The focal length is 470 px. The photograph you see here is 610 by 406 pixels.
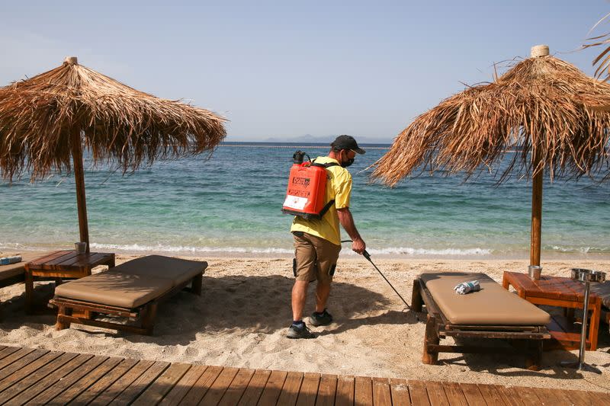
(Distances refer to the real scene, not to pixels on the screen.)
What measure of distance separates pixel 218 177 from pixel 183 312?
18.4 meters

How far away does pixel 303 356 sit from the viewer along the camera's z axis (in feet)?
11.6

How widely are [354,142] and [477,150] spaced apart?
0.99 metres

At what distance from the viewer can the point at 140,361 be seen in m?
2.96

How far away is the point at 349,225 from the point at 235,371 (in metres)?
1.46

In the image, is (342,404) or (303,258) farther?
(303,258)

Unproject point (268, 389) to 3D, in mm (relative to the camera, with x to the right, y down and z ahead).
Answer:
(-204, 1050, 2648)

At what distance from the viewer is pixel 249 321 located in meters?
4.34

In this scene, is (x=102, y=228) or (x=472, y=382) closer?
(x=472, y=382)

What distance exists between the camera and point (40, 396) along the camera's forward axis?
2.52m

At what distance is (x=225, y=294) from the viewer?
5070 mm

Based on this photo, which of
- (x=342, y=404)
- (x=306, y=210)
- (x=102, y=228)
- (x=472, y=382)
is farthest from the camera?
(x=102, y=228)

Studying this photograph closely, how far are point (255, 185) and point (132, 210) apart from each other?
8.01m

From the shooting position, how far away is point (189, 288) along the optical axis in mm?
4949

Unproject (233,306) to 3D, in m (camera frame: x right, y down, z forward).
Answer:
(-0.71, 1.04, 4.72)

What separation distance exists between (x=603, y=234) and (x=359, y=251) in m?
9.07

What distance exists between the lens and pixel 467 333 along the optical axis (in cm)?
322

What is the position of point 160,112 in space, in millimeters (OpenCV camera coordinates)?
(-1249, -784, 4074)

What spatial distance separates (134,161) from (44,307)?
1.63m

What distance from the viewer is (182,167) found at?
27219mm

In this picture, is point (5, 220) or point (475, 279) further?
point (5, 220)

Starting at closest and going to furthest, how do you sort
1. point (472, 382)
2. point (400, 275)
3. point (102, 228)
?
point (472, 382) → point (400, 275) → point (102, 228)

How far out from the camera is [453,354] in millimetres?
3672
